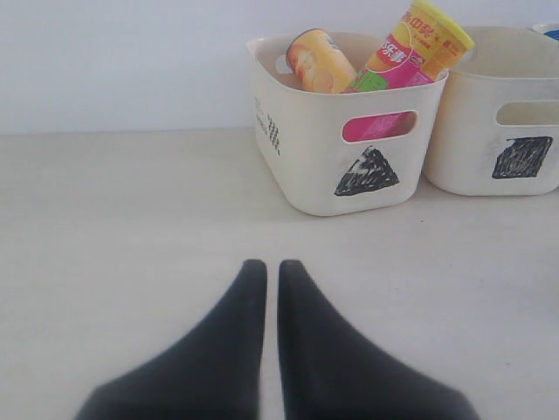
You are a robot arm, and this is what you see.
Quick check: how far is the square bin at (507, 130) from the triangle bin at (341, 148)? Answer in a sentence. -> Measured in 3D, the distance from the square bin at (507, 130) to the triangle bin at (341, 148) is 18.3 centimetres.
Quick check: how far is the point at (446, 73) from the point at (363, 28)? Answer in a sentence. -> Measured in 3D, the distance from the point at (446, 73) to the point at (363, 28) is 23.7 centimetres.
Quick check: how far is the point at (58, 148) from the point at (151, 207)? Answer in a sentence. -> Measured in 3D, the distance from the point at (58, 148) to the point at (151, 207) is 22.6 centimetres.
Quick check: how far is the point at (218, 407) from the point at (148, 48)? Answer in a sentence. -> Measured in 3D, the distance from the point at (218, 407) to the point at (148, 48) is 61.1 centimetres.
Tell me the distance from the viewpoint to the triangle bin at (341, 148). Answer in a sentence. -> The triangle bin at (341, 148) lies at roughly 41.8 centimetres from the camera.
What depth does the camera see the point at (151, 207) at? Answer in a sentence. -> From the viewpoint of this photo, the point at (151, 207) is 48.8 centimetres away.
